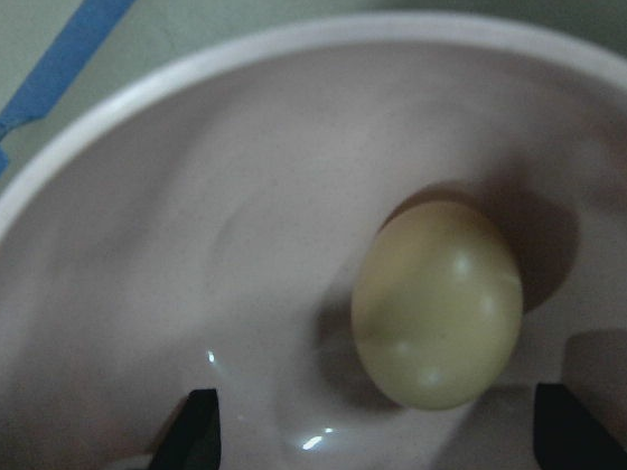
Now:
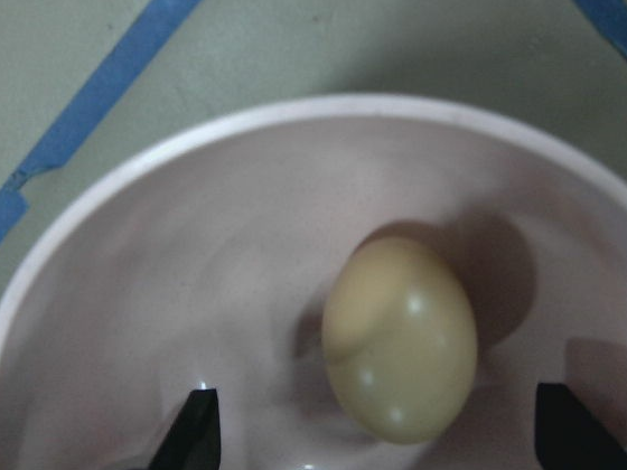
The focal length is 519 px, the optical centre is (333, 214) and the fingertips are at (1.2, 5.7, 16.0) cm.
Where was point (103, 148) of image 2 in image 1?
[86, 97]
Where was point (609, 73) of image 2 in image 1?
out of view
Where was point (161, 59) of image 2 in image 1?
out of view
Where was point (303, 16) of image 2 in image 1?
out of view
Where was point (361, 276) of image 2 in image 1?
[390, 248]
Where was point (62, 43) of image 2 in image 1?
out of view
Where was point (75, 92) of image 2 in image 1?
[55, 36]
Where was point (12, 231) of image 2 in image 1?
out of view
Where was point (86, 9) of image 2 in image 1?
out of view
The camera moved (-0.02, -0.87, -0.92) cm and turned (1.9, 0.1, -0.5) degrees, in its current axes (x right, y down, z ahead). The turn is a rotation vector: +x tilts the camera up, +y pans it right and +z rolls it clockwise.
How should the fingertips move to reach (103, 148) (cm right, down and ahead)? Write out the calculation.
Match in image 1: (86, 97)
Lens distortion: small
With the camera's turn undone = (86, 97) rotated by (-1.9, -0.1, 0.5) degrees = (88, 113)
Shift in y = 113 - 148 = -35 px
Pixels from centre = 113 - 214 = -101 px
Depth = (focal length × move down - pixels from centre × move ahead) / shift = (519 × (-0.87) - (-101) × (-0.92)) / (-35) = (-451.53 - 92.92) / (-35) = -544.45 / (-35) = 15.6 cm
Right of the camera = (x - centre x) × depth / focal length = (103 - 333) × 15.6 / 519 = -6.9 cm
Down from the camera = (y - centre y) × depth / focal length = (148 - 214) × 15.6 / 519 = -2.0 cm
Offset = (right, down, depth) - fingertips = (-6.9, -2.0, 15.6) - (1.2, 5.7, 16.0) = (-8.1, -7.7, -0.4) cm
Is that point where the fingertips would close? no
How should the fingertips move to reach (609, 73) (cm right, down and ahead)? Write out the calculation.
Match in image 1: out of view, so can't triangulate
Depth ≈ 14.8 cm
Right of the camera = (x - centre x) × depth / focal length = (609 - 333) × 14.8 / 519 = 7.9 cm
Down from the camera = (y - centre y) × depth / focal length = (73 - 214) × 14.8 / 519 = -4.0 cm
Offset = (right, down, depth) - fingertips = (7.9, -4.0, 14.8) - (1.2, 5.7, 16.0) = (6.7, -9.7, -1.2) cm
Is that point where the fingertips would close? no
